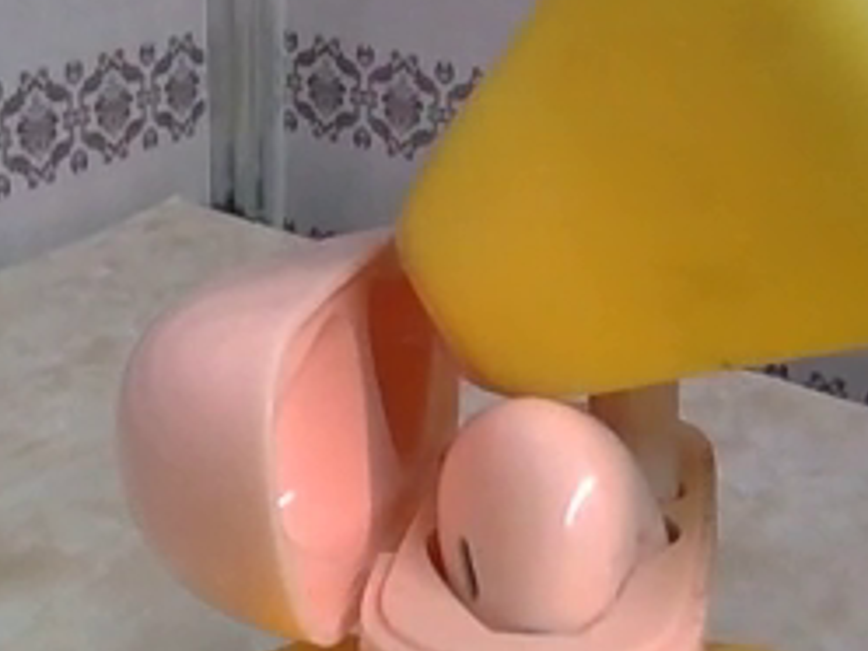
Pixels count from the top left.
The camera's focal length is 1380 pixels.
<question>how wide the earbud at (x=547, y=516) is? Reply in plain English.</question>
<answer>1.3 centimeters wide.</answer>
